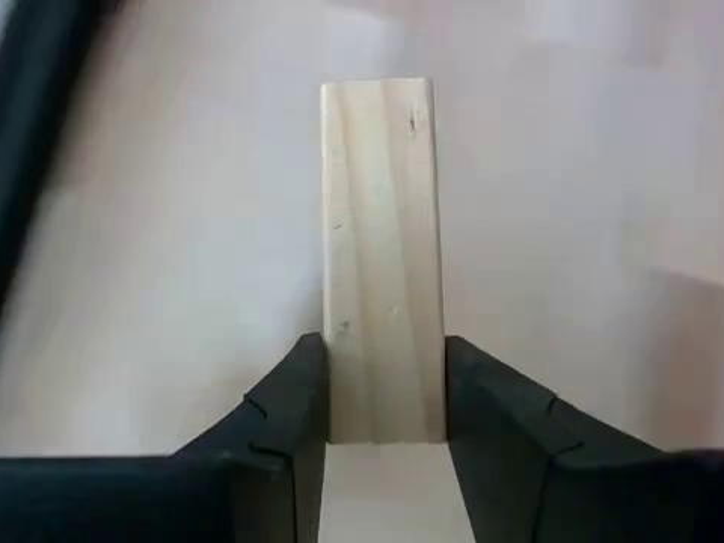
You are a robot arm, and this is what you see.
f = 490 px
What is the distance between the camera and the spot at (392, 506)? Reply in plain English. Relative to the camera, the spot at (392, 506) sits at a depth of 14.6 centimeters.
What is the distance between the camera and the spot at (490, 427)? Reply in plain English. Relative to the camera, the spot at (490, 427) sits at a depth of 7.6 centimeters.
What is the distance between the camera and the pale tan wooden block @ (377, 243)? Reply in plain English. Relative to the camera, the pale tan wooden block @ (377, 243) sits at a depth of 9.7 centimeters.
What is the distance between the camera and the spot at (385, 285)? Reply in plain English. Relative to the camera, the spot at (385, 285) sits at a depth of 9.6 centimeters.
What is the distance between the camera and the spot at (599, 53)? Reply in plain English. Relative to the camera, the spot at (599, 53) sits at a depth of 15.8 centimeters.
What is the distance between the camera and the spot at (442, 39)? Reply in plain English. Relative to the camera, the spot at (442, 39) sits at a depth of 15.7 centimeters.
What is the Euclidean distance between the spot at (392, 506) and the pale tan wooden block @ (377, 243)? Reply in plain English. The direct distance between the spot at (392, 506) and the pale tan wooden block @ (377, 243) works out to 9.1 centimeters.
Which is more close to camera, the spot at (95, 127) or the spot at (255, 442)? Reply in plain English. Checking the spot at (95, 127) against the spot at (255, 442), the one with less depth is the spot at (255, 442).
